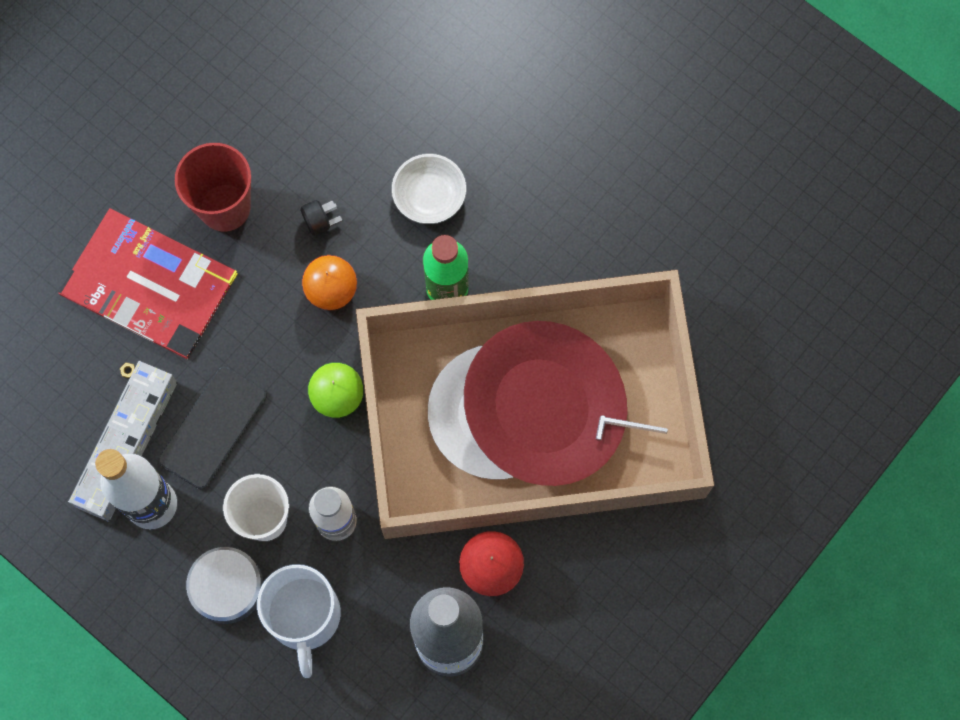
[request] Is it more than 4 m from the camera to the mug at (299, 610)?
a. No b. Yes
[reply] a.
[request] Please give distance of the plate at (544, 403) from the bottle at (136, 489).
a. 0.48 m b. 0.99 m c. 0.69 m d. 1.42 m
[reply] a.
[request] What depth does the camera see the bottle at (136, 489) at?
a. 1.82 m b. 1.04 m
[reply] a.
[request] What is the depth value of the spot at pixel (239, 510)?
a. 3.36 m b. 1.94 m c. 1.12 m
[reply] b.
